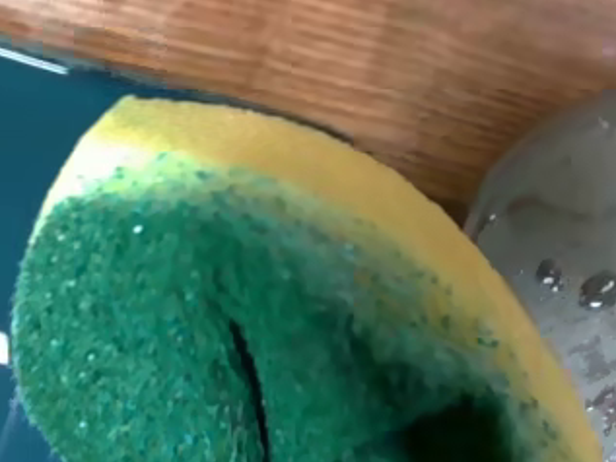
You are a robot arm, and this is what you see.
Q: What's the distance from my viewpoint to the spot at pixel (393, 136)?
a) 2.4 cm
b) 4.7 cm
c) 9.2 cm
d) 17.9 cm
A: d
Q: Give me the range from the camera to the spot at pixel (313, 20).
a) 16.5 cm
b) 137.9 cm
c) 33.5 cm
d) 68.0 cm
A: a
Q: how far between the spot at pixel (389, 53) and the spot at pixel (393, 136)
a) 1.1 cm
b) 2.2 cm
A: b
